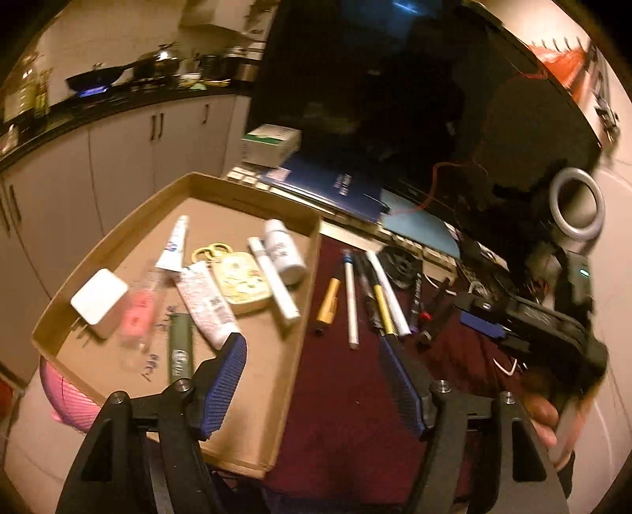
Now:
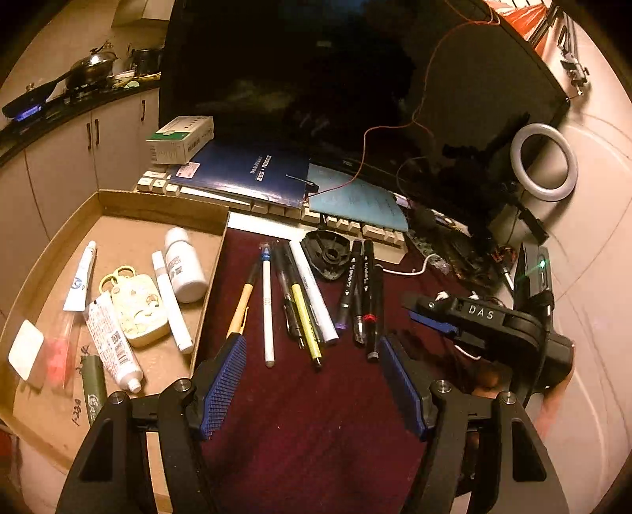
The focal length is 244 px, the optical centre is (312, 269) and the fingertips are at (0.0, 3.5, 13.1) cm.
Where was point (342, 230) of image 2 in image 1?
[408, 249]
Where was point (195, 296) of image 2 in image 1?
[292, 280]
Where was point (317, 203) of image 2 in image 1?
[388, 223]
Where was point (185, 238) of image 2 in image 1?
[283, 229]
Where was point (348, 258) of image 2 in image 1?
[414, 272]
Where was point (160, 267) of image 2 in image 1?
[260, 249]
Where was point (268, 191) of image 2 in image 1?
[349, 205]
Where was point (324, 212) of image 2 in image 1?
[393, 231]
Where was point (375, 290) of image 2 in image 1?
[436, 303]
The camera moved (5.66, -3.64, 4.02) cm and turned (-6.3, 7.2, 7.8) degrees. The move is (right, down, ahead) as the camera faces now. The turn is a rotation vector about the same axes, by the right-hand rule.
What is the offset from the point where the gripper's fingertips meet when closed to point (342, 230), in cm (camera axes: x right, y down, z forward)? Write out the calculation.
In image 1: (408, 249)
Lens distortion: too large to triangulate
Depth ~ 35.7 cm
Right of the camera = (x - centre x) * depth / focal length = (342 - 312) * 35.7 / 244 = 4.4 cm
Down from the camera = (y - centre y) * depth / focal length = (230 - 269) * 35.7 / 244 = -5.7 cm
Offset = (right, down, depth) - fingertips = (4.4, -5.7, 35.7) - (0.0, 3.5, 13.1) = (4.4, -9.2, 22.6) cm
Between the fingers? no
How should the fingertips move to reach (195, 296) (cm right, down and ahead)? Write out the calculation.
In image 1: (292, 280)
Lens distortion: too large to triangulate
Depth ~ 20.6 cm
Right of the camera ~ -10.8 cm
Down from the camera ~ 2.5 cm
Offset = (right, down, depth) - fingertips = (-10.8, 2.5, 20.6) - (0.0, 3.5, 13.1) = (-10.8, -1.0, 7.5) cm
Between the fingers? no
